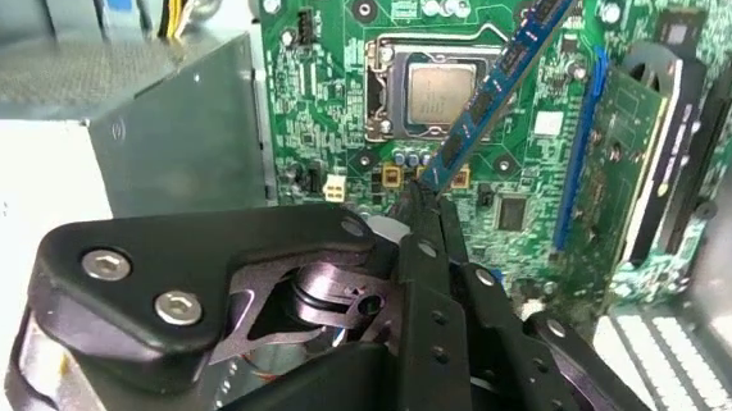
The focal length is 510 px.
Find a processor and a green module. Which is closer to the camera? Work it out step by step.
Processor: pixel (442, 91), depth ≈ 24.9 cm
Green module: pixel (635, 151), depth ≈ 20.2 cm
Depths: 20.2 < 24.9
Answer: green module
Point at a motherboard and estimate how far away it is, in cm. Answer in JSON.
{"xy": [339, 87], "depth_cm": 25.5}
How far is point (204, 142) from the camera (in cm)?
20.1
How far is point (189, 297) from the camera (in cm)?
7.6
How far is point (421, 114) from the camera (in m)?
0.255
